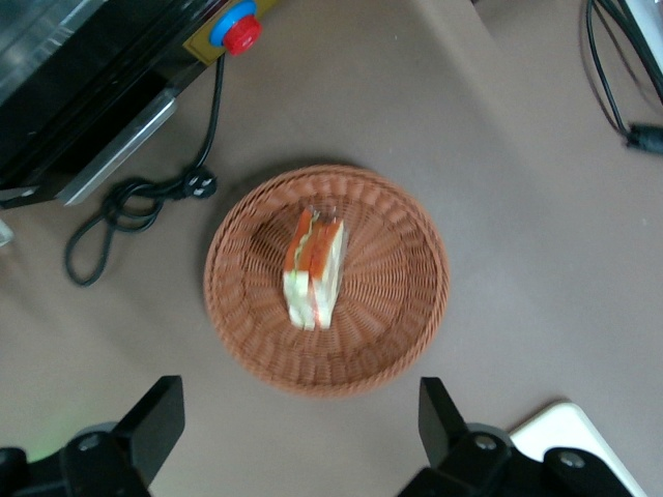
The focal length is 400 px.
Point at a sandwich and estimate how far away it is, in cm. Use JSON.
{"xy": [314, 269], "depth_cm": 39.8}
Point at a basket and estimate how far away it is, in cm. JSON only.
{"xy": [383, 342], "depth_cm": 53.7}
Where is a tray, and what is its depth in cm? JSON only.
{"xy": [564, 429], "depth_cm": 61.4}
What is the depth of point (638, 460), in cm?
64.0
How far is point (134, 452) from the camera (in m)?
0.112
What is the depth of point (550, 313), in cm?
56.7
